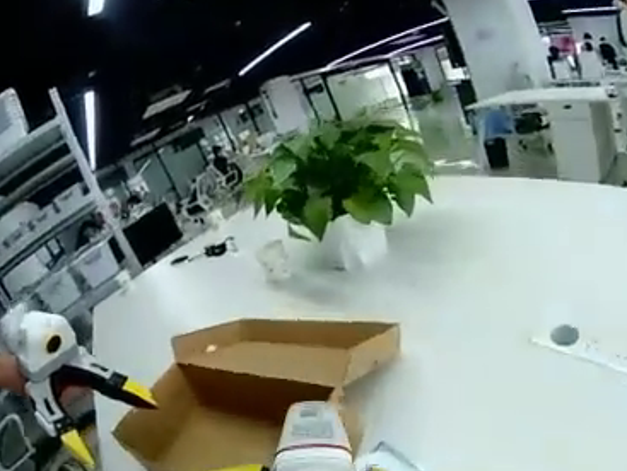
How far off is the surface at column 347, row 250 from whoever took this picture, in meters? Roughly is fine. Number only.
0.72
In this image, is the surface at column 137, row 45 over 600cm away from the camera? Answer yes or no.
no
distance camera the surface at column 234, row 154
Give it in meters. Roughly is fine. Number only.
6.06
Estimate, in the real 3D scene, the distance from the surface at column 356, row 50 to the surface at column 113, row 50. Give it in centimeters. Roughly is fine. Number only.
382
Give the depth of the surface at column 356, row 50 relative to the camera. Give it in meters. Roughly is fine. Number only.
5.47
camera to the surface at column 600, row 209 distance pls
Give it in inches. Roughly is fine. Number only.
24
